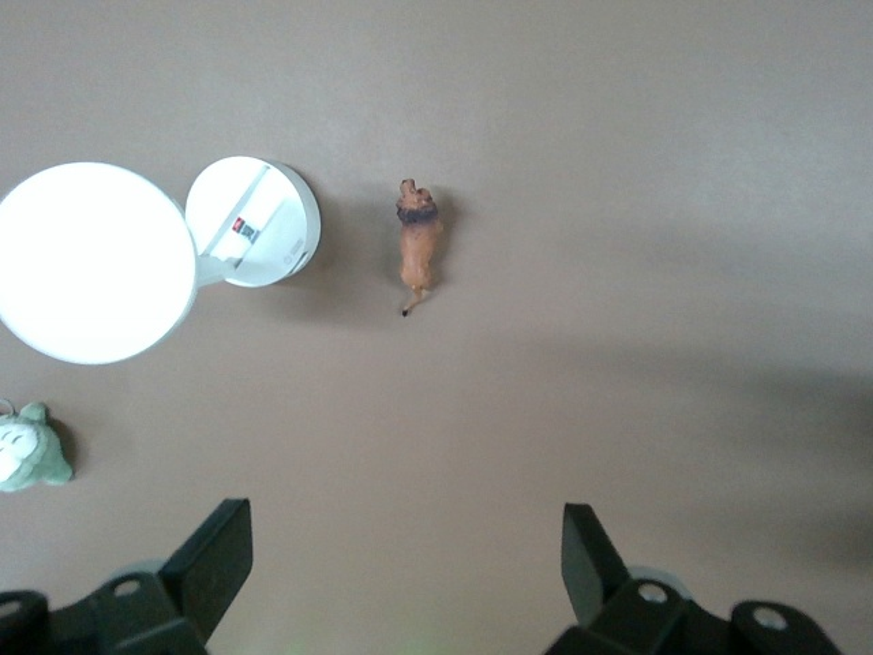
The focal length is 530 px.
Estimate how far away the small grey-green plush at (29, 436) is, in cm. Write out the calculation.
Physical span ≈ 9.0 cm
Edges: (25, 405), (37, 483)
Span in the image = √((37 − 25)² + (483 − 405)²) = 79 px
Depth = focal length × physical span ÷ span in the image = 530 × 9.0 ÷ 79 = 60.4 cm
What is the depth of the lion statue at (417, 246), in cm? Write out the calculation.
Physical span ≈ 3.3 cm
Edges: (400, 247), (436, 245)
Span in the image = √((436 − 400)² + (247 − 245)²) = 36 px
Depth = focal length × physical span ÷ span in the image = 530 × 3.3 ÷ 36 = 48.6 cm
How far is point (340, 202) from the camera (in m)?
0.502
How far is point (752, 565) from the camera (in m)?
0.540
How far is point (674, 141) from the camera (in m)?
0.450
